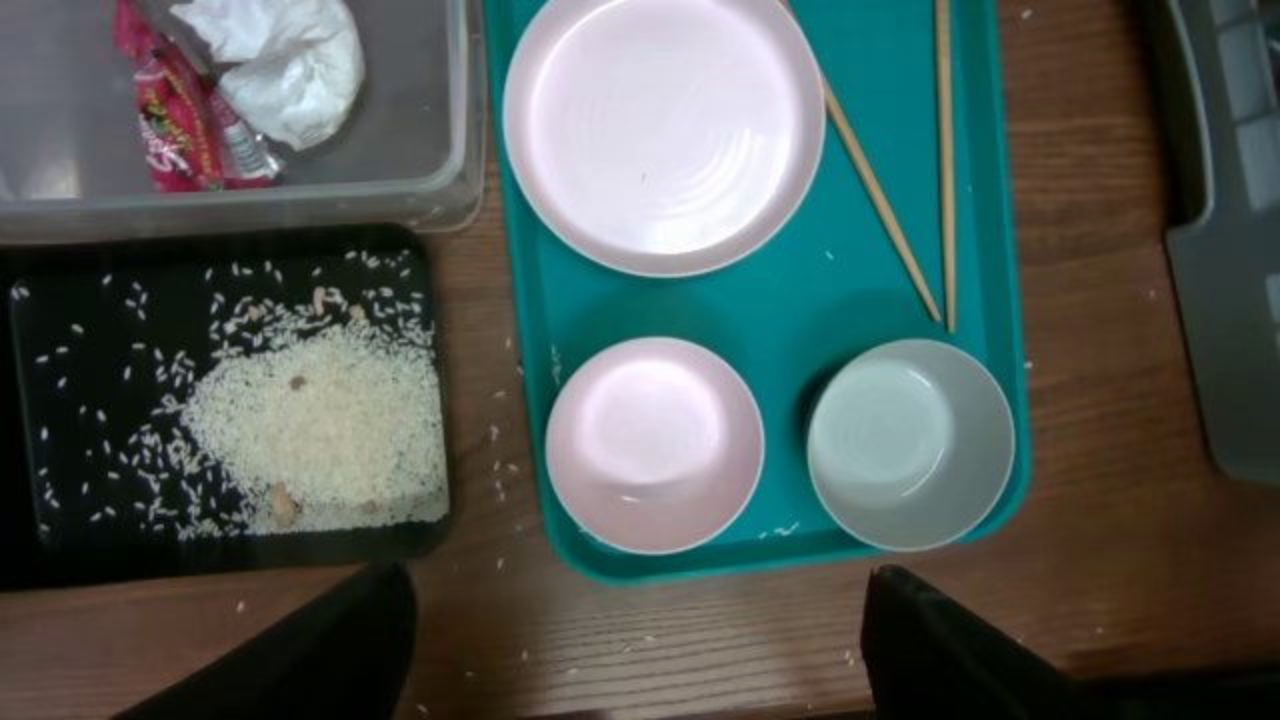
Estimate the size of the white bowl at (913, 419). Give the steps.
True size ≈ 11.9 cm
Opposite edges: (912, 341), (912, 549)
Apparent size = 549 − 341 = 208 px
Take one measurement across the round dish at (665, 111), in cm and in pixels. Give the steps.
True size ≈ 18.5 cm
Opposite edges: (505, 139), (823, 139)
Apparent size = 823 − 505 = 318 px
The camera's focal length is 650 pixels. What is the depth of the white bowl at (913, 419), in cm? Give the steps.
Distance = focal length × true size / apparent size = 650 × 11.9 / 208 = 37.2 cm
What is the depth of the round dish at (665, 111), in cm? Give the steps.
Distance = focal length × true size / apparent size = 650 × 18.5 / 318 = 37.8 cm
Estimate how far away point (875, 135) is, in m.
0.400
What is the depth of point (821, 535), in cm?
41.0
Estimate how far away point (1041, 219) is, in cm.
41.1
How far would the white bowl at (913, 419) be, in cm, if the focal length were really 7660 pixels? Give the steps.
Distance = focal length × true size / apparent size = 7660 × 11.9 / 208 = 438.2 cm
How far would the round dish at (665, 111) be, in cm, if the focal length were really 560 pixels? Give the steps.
Distance = focal length × true size / apparent size = 560 × 18.5 / 318 = 32.6 cm
